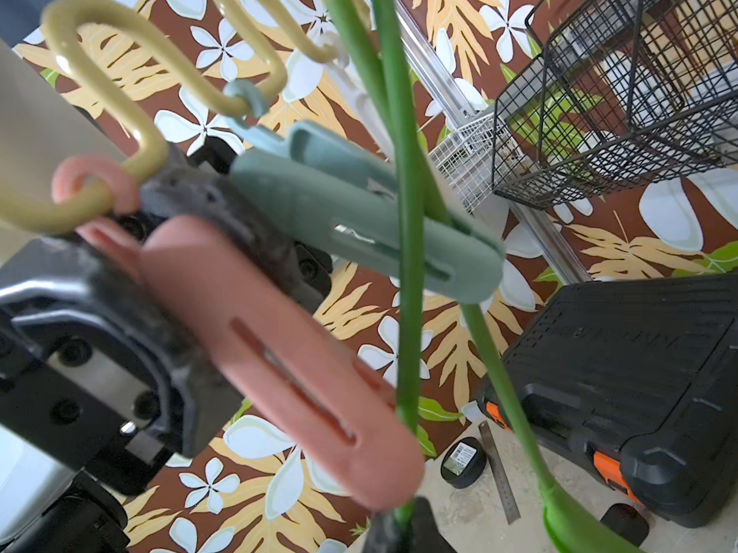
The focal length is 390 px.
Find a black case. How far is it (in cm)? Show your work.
Position in the image: (657, 370)
Edge pixels: (588, 470), (708, 276)
Size in pixels = √((708 − 588)² + (470 − 276)²) = 228 px
True size ≈ 26.4 cm
Depth = focal length × true size / size in pixels = 390 × 26.4 / 228 = 45.2 cm
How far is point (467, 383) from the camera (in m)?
0.793
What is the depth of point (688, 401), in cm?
37.0
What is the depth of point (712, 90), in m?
0.360
